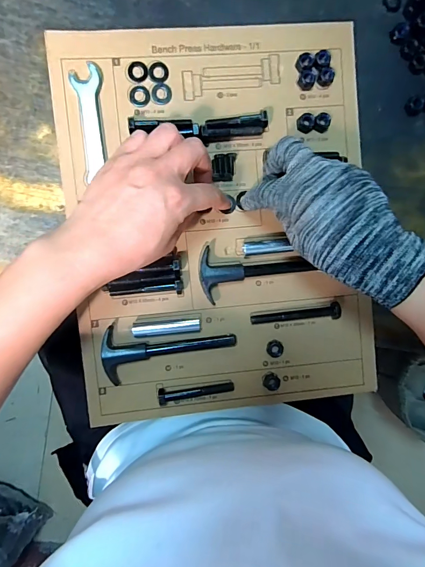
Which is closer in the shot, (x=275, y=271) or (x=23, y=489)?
(x=275, y=271)

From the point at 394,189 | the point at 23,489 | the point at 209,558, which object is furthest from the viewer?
the point at 23,489

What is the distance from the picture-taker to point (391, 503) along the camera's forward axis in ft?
0.762

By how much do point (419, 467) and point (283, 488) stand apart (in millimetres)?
1014

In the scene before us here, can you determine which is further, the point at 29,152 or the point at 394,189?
the point at 394,189

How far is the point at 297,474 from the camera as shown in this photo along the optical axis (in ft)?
0.802

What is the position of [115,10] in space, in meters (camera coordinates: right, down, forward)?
(-0.093, -0.262, 0.341)

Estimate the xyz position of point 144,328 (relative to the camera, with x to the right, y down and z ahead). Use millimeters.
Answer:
(-67, 45, 343)

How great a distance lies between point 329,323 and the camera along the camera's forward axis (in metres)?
0.365

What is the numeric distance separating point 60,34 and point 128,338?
11.63 inches

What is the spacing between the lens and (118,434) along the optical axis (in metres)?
0.412

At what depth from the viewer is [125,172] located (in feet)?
0.889

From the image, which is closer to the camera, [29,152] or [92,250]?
[92,250]

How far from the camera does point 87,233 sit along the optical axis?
0.852 ft

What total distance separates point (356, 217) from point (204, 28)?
0.821 feet

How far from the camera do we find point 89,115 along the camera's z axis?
0.338m

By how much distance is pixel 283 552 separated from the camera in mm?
203

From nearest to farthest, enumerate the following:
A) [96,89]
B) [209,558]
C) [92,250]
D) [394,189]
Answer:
1. [209,558]
2. [92,250]
3. [96,89]
4. [394,189]

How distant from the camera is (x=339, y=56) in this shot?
0.356m

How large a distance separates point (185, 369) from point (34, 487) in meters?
1.009

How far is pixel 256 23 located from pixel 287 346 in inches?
12.87

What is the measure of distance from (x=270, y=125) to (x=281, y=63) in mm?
60

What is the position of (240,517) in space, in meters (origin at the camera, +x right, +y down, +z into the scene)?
(0.018, 0.148, 0.217)
